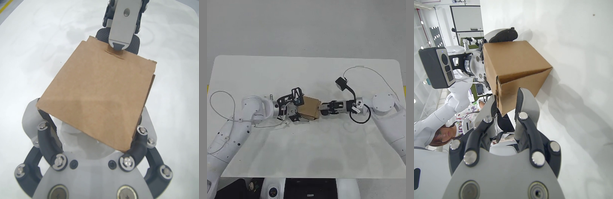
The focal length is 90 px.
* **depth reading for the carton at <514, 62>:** 12cm
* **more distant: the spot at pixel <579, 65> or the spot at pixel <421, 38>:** The spot at pixel <421, 38>
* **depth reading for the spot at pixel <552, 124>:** 15cm
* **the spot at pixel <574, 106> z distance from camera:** 11cm
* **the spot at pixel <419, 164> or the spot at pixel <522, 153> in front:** The spot at pixel <522, 153>
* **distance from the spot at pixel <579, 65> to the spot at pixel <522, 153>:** 10cm
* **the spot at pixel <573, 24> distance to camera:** 8cm
